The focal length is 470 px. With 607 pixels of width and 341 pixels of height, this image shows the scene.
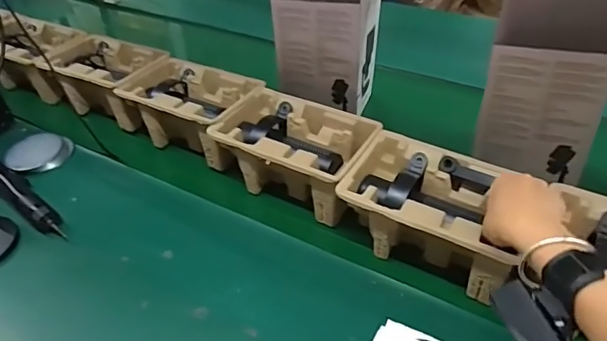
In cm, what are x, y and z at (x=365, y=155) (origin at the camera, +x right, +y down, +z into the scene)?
(8.3, -2.1, 63.9)

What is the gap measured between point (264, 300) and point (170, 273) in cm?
14.2

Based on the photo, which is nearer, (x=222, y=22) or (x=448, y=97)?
(x=448, y=97)

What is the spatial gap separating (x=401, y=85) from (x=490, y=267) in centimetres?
66.1

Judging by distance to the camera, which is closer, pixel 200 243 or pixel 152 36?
pixel 200 243

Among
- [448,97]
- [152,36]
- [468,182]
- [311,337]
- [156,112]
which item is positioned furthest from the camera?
[152,36]

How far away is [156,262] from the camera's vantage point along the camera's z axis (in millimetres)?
657

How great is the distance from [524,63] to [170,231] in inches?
21.01

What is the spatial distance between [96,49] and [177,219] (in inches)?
18.09

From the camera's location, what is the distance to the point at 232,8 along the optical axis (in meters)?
1.573

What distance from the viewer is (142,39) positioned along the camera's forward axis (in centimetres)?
154.7

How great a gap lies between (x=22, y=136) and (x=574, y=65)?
911mm

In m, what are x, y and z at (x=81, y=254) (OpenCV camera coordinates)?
(-0.315, 0.118, 0.673)

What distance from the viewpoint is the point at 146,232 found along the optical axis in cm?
68.7

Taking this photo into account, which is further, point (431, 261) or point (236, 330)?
point (431, 261)

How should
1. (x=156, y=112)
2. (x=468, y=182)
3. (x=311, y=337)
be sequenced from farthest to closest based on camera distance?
(x=156, y=112)
(x=468, y=182)
(x=311, y=337)

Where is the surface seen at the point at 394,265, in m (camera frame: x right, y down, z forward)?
(0.122, 0.128, 0.648)

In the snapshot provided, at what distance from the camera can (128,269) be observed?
65.3 centimetres

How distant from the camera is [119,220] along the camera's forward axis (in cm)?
70.9

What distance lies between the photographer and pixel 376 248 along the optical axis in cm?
63.6

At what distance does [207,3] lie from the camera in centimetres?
153.2

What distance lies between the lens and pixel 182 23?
5.174 feet

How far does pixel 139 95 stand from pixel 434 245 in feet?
1.736
